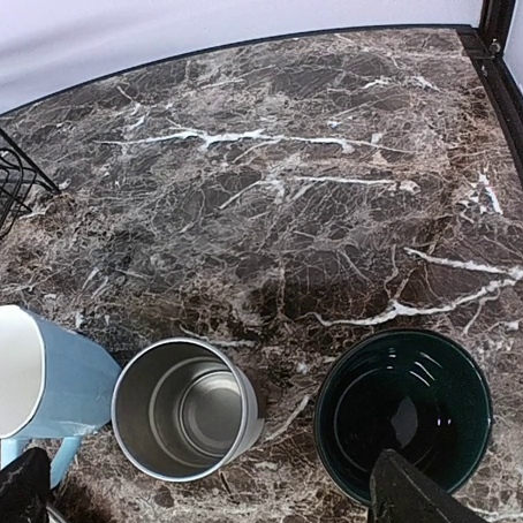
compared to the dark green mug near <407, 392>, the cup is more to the left in this shot.
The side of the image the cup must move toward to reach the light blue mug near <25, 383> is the left.
